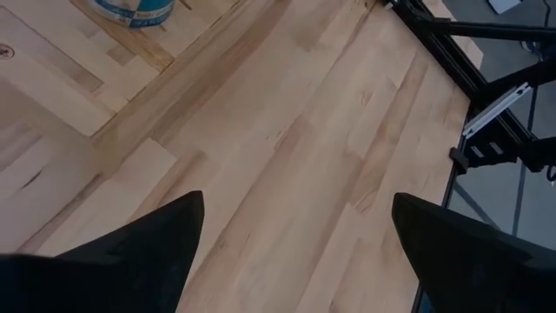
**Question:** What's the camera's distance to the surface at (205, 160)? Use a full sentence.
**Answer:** Seen from the camera, the surface at (205, 160) lies at a depth of 13.7 in.

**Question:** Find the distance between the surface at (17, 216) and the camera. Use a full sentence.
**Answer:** The surface at (17, 216) appears at a camera distance of 10.1 in.

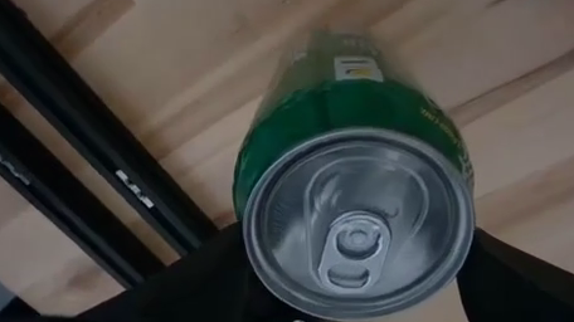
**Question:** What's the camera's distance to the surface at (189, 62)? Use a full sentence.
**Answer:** Seen from the camera, the surface at (189, 62) lies at a depth of 8.6 in.

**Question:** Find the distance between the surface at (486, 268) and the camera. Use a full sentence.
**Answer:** The surface at (486, 268) appears at a camera distance of 3.3 in.

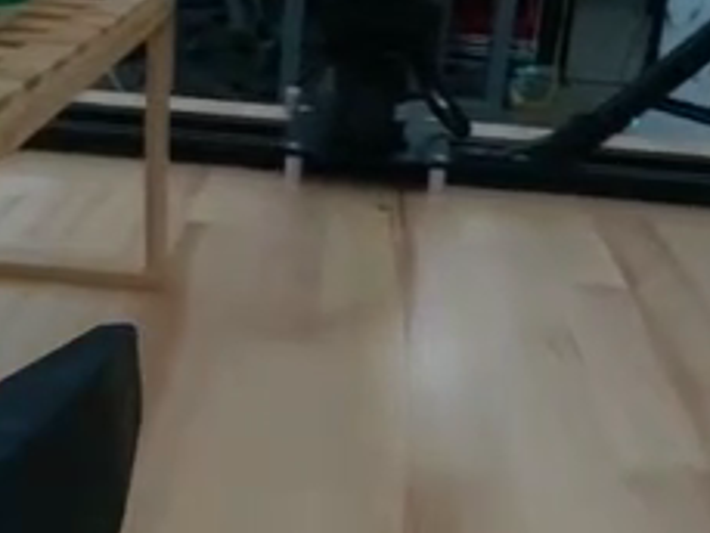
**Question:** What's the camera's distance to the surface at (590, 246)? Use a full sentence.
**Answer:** Seen from the camera, the surface at (590, 246) lies at a depth of 26.7 in.

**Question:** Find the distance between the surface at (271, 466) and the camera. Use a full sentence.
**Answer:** The surface at (271, 466) appears at a camera distance of 16.5 in.

